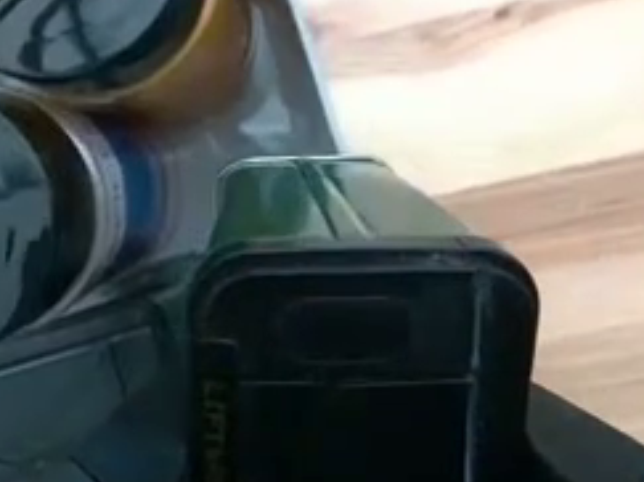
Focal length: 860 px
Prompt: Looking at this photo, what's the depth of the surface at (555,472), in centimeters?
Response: 7.2 cm

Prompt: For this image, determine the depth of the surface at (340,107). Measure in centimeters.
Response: 24.1 cm

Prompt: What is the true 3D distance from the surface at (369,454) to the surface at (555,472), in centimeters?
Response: 1.5 cm

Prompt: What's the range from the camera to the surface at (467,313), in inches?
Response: 3.0 in

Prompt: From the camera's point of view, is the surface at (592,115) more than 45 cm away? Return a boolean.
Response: false

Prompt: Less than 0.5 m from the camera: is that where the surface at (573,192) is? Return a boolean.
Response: true

